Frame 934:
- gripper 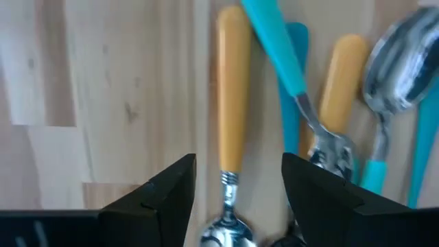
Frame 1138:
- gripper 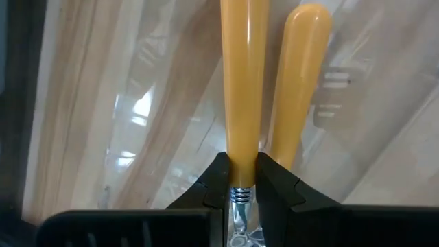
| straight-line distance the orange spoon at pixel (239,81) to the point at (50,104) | 4.9in |
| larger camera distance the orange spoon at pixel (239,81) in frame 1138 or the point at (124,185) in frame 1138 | The point at (124,185) in frame 1138 |
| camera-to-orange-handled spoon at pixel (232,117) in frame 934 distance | 5.5in |
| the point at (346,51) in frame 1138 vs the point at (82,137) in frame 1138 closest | The point at (346,51) in frame 1138 |
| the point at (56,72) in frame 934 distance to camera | 5.7in |
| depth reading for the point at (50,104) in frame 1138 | 5.4in |
